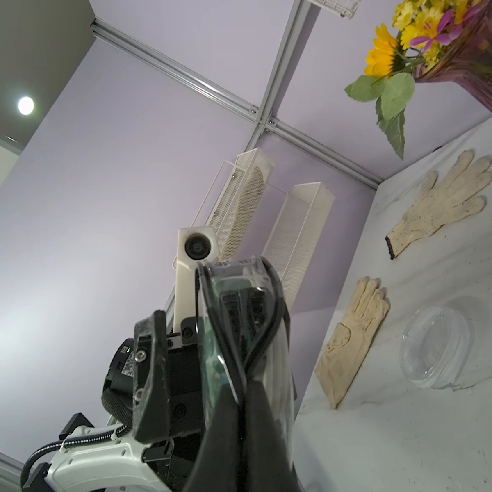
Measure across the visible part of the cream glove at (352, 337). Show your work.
Actual size ≈ 23.5 cm
Endpoints: (325, 392), (377, 288)
Size in the image = √((377 − 325)² + (392 − 288)²) = 116 px
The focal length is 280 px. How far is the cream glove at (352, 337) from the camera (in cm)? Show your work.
Depth = focal length × actual size ÷ size in the image = 280 × 23.5 ÷ 116 = 56.7 cm
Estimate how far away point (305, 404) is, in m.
0.662
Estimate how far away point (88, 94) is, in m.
0.784
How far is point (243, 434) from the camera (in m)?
0.073
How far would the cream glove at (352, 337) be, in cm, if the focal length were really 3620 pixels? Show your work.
Depth = focal length × actual size ÷ size in the image = 3620 × 23.5 ÷ 116 = 733.4 cm
